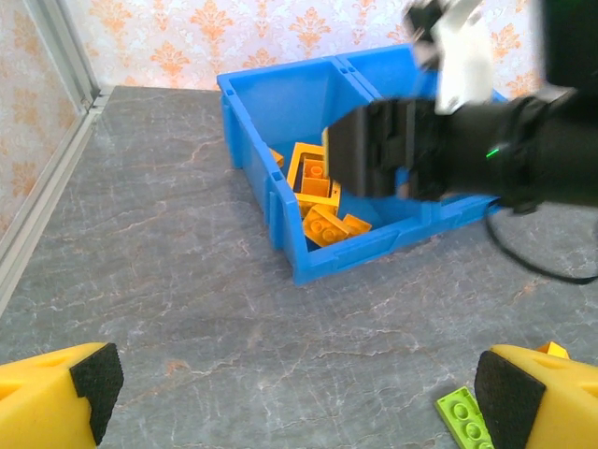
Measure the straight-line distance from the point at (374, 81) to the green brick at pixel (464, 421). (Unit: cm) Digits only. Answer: 41.5
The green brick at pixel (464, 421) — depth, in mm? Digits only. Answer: 310
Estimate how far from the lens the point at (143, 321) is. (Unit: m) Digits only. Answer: 0.353
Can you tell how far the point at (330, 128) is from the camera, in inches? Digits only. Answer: 10.3
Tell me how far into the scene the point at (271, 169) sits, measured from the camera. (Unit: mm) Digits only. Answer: 329
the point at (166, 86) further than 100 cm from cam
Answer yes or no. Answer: No.
